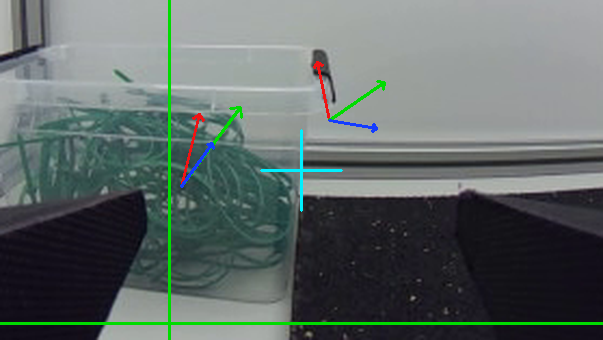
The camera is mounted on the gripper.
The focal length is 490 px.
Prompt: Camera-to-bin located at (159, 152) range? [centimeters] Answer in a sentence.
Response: Looking through the camera, the bin located at (159, 152) is about 31.9 cm away.

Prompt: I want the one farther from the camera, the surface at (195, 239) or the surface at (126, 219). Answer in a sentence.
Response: Comparing the surface at (195, 239) with the surface at (126, 219), the object at greater depth is the surface at (195, 239).

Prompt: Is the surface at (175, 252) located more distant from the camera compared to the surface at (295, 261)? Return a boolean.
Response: false

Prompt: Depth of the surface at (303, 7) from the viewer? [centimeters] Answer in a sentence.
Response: The camera is separated from the surface at (303, 7) by 58.9 cm.

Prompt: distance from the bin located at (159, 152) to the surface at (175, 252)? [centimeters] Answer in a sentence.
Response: The estimated distance from the surface at (175, 252) to the bin located at (159, 152) is 8.4 cm.

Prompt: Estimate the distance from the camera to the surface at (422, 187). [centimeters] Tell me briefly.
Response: The camera depth at the surface at (422, 187) is 58.6 cm.

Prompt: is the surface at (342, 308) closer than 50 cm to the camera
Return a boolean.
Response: true

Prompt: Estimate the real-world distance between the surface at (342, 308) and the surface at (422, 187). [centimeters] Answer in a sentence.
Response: A straight line from the surface at (342, 308) to the surface at (422, 187) would be 26.9 cm long.

